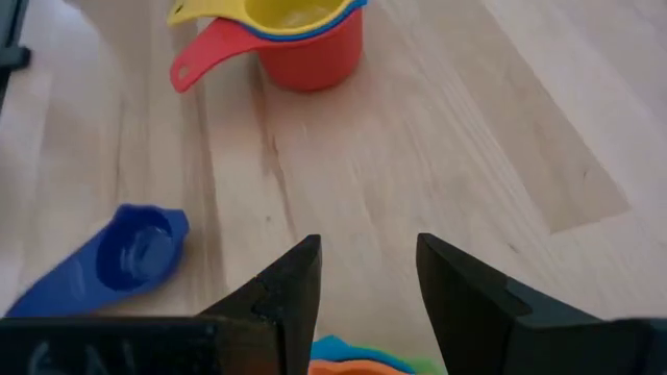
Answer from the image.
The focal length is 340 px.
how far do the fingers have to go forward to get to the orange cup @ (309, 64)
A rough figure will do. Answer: Approx. 6 inches.
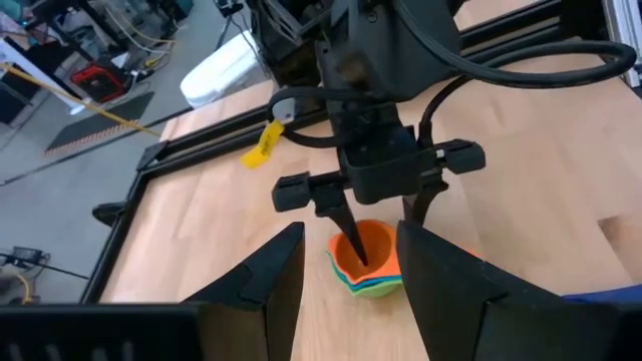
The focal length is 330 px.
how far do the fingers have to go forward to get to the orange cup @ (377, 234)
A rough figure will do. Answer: Approx. 7 inches.
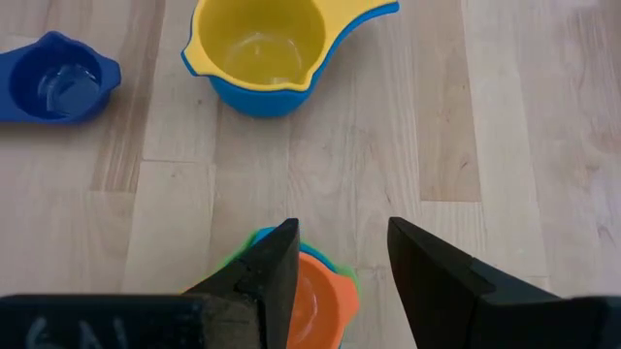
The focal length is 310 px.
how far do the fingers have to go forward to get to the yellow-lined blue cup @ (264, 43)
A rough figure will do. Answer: Approx. 6 inches.
